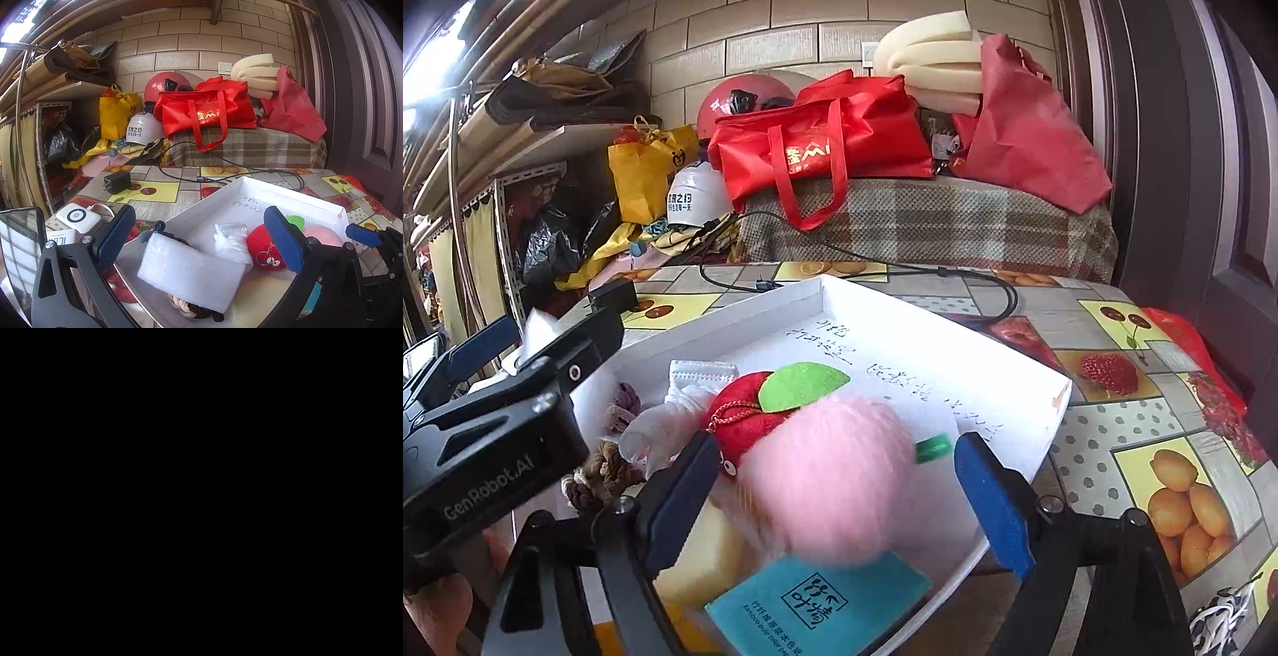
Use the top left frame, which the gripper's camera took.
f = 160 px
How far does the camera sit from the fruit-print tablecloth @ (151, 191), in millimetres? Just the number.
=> 354
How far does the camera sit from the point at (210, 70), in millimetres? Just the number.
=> 806
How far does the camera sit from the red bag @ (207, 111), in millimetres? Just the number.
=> 550
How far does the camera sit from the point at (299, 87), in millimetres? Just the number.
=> 530
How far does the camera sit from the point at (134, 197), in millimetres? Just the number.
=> 323
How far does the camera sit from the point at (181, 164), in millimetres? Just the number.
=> 632
